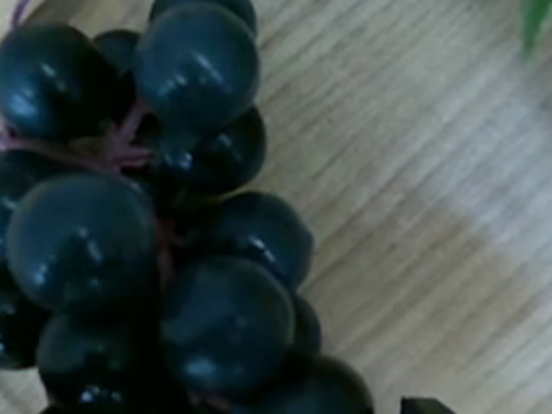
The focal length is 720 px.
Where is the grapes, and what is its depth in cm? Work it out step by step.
Position in the image: (167, 339)
Edges: (159, 334), (298, 316)
Span in the image = √((298 − 159)² + (334 − 316)²) = 140 px
True span ≈ 2.1 cm
Depth = focal length × true span ÷ span in the image = 720 × 2.1 ÷ 140 = 10.8 cm
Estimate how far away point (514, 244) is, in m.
0.15
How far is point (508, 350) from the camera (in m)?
0.16
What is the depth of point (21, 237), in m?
0.10
